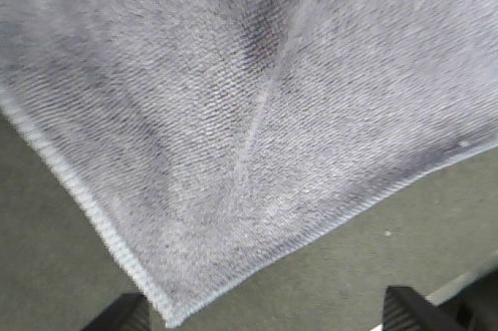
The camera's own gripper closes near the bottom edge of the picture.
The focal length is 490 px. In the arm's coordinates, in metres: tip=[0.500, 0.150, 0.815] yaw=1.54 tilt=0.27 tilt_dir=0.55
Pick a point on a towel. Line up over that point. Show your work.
Towel: at (218, 117)
Spot straight below the gripper: (230, 171)
Gap right in the image ≈ -0.004 m
Gap up in the image ≈ 0.022 m
Image right, in the arm's axes = (cos(yaw), sin(yaw)) = (cos(1.54), sin(1.54)) = (0.031, 1.000)
Image up, in the arm's axes = (-sin(yaw), cos(yaw)) = (-1.000, 0.031)
Move = gap right * image right + gap up * image up = -0.004 * (0.031, 1.000) + 0.022 * (-1.000, 0.031) = (-0.022, -0.003) m
Goal = tip + move = (0.500, 0.150) + (-0.022, -0.003) = (0.478, 0.147) m
Length of the move = sqrt((-0.022)^2 + (-0.003)^2) = 0.022 m
Lined up before the move (within 0.02 m)? 0.022 >= 0.02, so no
